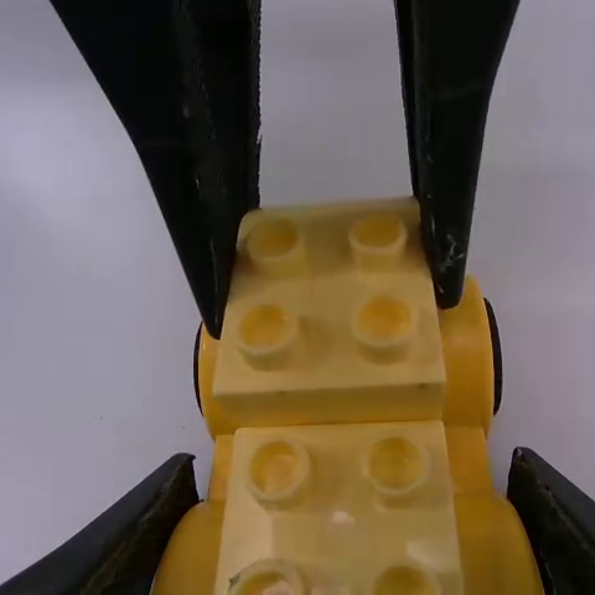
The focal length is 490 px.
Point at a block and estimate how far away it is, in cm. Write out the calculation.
Location: (340, 508)
Edges: (226, 508), (453, 508)
Span in pixels = 453 - 226 = 227 px
Actual span ≈ 3.1 cm
Distance from the camera = focal length * actual span / span in pixels = 490 * 3.1 / 227 = 6.7 cm
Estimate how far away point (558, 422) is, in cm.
11.0
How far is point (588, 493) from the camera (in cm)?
10.1
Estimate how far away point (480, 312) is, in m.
0.086
